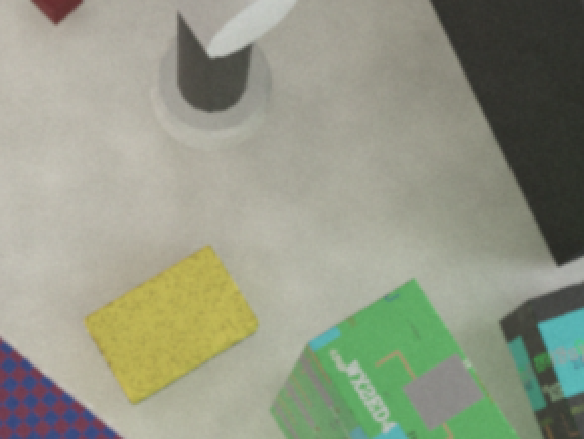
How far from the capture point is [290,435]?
88.9 cm

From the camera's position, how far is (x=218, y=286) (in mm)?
910

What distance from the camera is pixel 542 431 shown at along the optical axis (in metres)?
0.927

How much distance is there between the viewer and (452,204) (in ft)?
3.164

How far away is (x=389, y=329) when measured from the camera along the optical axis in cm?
65.9
